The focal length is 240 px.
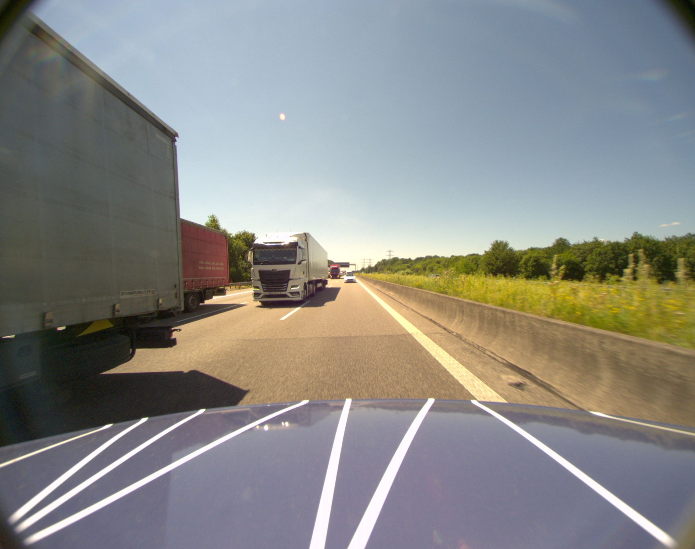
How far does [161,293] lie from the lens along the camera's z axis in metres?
3.72

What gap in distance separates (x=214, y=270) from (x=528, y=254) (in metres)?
86.5

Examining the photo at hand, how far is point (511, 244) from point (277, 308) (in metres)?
73.5

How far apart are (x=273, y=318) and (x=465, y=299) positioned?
22.1ft

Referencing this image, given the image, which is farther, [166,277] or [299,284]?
[299,284]

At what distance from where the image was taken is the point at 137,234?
3309 millimetres

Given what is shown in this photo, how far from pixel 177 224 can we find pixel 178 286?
1046 millimetres

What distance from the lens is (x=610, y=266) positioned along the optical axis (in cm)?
6119

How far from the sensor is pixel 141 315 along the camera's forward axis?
3346mm

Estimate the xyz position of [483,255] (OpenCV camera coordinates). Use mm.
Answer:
(42108, -6946, 76129)

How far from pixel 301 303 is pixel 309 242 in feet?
13.6

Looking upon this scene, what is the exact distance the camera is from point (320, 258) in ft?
68.6

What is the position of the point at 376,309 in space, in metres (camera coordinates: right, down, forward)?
(1.16, 1.38, 10.47)

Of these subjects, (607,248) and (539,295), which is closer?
(539,295)

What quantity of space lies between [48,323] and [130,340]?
1.92 meters

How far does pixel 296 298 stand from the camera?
12098 mm

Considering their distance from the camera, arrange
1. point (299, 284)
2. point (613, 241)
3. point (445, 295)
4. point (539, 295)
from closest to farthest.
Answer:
point (539, 295)
point (445, 295)
point (299, 284)
point (613, 241)

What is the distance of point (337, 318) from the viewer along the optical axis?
9.02 m

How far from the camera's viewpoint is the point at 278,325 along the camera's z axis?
8.24m

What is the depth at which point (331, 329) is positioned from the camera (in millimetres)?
7218

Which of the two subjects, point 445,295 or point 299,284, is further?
point 299,284

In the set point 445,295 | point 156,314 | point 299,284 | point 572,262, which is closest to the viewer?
point 156,314

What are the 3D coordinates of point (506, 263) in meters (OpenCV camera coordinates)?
(43.68, -3.85, 67.80)
